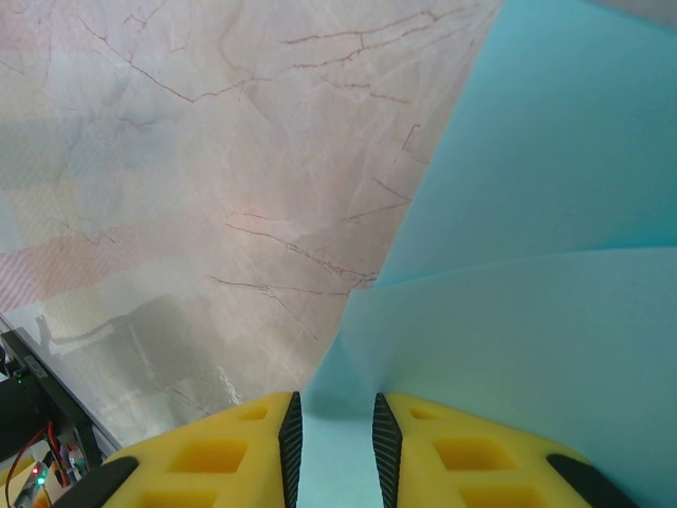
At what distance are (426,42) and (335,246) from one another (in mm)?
41

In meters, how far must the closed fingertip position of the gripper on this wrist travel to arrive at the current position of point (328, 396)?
0.01

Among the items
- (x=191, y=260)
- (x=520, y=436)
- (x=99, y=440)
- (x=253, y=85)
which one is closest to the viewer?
(x=520, y=436)

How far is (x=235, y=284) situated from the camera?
116mm

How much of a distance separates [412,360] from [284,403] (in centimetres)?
2.7

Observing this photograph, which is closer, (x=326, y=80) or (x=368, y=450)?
(x=326, y=80)

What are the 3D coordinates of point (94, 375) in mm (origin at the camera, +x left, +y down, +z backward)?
(148, 74, -255)

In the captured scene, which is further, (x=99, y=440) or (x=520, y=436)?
(x=99, y=440)

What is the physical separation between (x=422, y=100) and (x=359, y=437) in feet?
0.25

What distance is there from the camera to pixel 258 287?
0.11 metres

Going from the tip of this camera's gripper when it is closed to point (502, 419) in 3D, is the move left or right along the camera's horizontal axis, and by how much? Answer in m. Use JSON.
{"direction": "right", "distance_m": 0.028}

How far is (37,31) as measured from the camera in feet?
0.50

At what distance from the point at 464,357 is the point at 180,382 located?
0.13 meters

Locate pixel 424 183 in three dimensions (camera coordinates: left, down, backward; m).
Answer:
(-0.015, -0.012, -0.069)

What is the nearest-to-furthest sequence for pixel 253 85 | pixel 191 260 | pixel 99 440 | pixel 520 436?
pixel 520 436 → pixel 253 85 → pixel 191 260 → pixel 99 440

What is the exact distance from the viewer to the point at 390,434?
0.08 metres

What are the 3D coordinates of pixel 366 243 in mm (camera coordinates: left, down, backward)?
(-6, -2, -81)

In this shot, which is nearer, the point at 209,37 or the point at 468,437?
the point at 468,437

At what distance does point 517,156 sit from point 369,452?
2.98 inches

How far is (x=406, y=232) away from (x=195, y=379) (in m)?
0.12

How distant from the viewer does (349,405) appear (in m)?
0.10

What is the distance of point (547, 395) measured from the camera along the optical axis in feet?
0.21

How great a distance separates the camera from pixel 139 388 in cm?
20.5

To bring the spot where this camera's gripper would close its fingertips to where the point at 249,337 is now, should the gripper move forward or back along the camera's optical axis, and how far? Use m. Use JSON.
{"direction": "forward", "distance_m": 0.028}

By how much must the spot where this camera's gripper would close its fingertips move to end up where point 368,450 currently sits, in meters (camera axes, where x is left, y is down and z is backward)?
(-0.007, 0.012, -0.006)

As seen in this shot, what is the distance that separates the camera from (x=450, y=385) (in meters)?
0.08

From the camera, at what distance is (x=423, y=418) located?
75 millimetres
